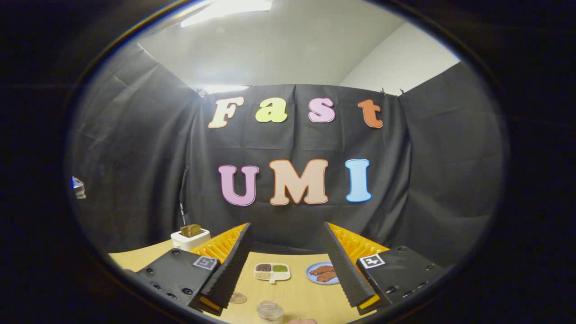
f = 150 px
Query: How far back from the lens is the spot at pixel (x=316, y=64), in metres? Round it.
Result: Looks like 1.30 metres.
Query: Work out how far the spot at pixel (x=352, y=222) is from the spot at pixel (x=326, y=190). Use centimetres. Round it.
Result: ~29 centimetres
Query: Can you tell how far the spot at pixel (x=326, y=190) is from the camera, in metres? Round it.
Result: Somewhere near 0.87 metres.
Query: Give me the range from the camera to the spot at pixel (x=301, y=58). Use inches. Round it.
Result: Somewhere near 47 inches.
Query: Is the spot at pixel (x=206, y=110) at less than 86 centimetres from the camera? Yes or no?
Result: No.
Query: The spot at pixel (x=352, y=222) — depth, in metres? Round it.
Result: 0.79 metres from the camera.
